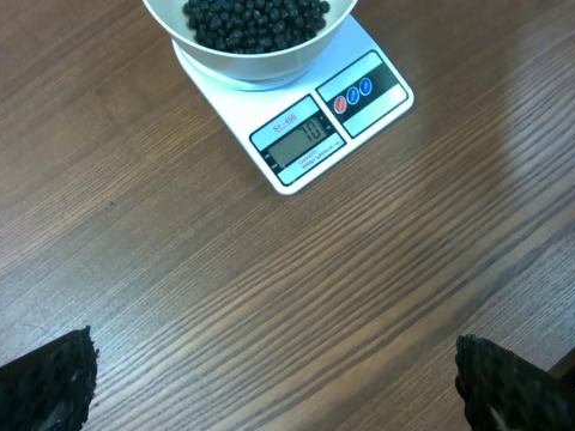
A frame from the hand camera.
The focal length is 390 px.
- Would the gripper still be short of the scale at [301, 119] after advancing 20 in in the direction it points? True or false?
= False
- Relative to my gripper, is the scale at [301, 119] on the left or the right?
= right
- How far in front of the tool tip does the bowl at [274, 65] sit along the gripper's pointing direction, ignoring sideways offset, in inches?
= 9
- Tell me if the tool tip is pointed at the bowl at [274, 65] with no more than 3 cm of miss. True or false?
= False
